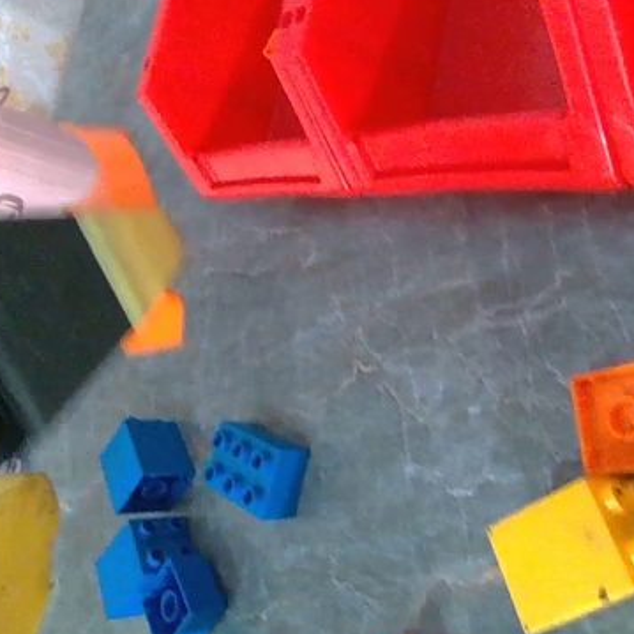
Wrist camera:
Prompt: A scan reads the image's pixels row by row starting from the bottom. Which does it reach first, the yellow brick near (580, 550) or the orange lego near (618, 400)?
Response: The yellow brick.

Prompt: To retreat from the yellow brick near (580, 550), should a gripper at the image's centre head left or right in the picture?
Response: Left.

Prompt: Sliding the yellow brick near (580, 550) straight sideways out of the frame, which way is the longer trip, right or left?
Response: Left.

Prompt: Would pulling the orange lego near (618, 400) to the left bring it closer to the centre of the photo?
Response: Yes.

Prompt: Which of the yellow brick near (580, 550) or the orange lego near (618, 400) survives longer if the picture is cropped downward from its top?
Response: The yellow brick.

